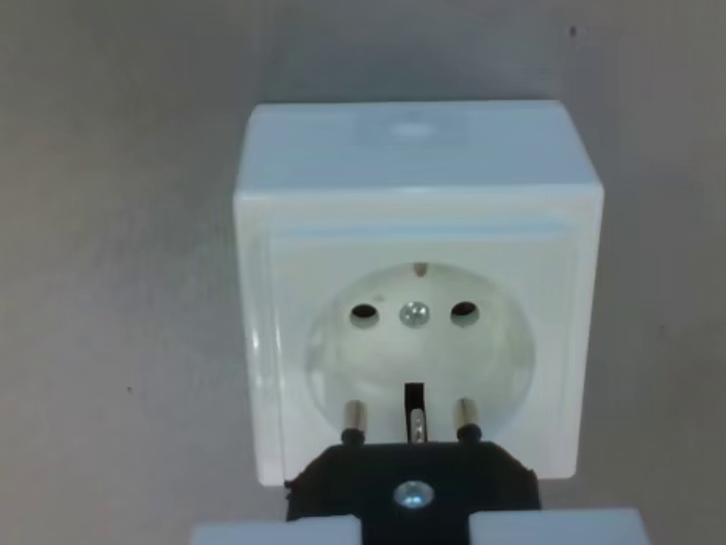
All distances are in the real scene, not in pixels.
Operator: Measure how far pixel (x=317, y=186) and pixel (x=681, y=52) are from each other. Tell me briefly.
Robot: They're about 8.6 cm apart.
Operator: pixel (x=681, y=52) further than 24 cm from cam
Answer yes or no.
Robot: no
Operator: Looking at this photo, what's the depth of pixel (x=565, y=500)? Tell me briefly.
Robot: Roughly 24.2 cm.
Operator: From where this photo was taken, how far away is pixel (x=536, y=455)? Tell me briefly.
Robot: Estimated at 17.5 cm.
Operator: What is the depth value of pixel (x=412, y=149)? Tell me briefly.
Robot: Approximately 17.0 cm.
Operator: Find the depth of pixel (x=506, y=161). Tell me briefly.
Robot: Maybe 16.4 cm.
